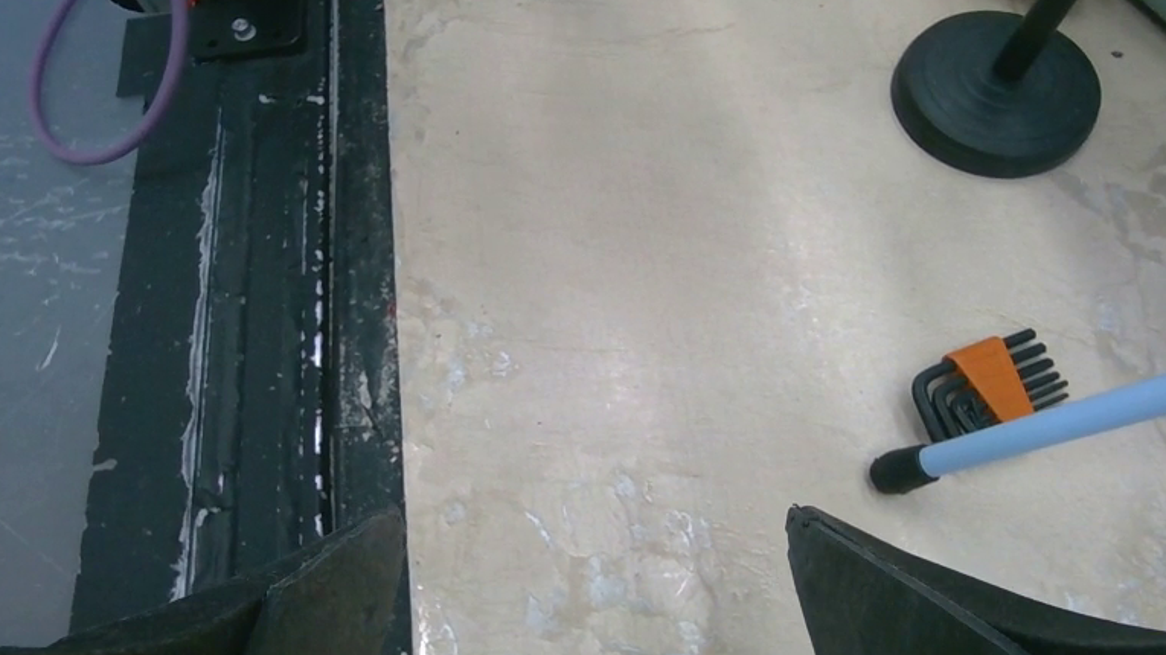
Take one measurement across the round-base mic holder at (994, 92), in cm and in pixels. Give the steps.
Actual span ~ 10.9 cm
Edges: (900, 120), (1093, 68)
Apparent span = sqrt((1093 - 900)**2 + (120 - 68)**2) = 200 px
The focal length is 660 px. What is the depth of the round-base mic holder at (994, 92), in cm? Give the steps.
Depth = focal length * actual span / apparent span = 660 * 10.9 / 200 = 36.0 cm
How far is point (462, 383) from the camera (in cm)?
33.3
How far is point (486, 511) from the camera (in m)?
0.31
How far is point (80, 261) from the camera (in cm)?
36.2
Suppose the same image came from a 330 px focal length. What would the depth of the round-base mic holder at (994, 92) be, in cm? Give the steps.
Depth = focal length * actual span / apparent span = 330 * 10.9 / 200 = 18.0 cm
